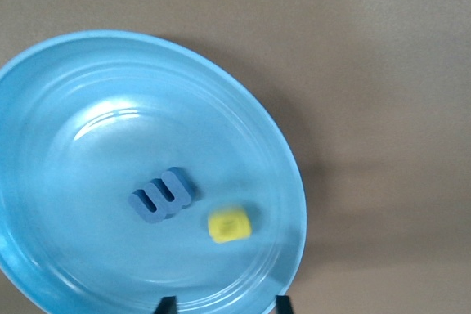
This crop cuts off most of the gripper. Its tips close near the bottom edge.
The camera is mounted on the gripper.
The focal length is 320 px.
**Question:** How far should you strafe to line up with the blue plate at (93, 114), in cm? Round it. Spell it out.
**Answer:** Left: eight centimetres

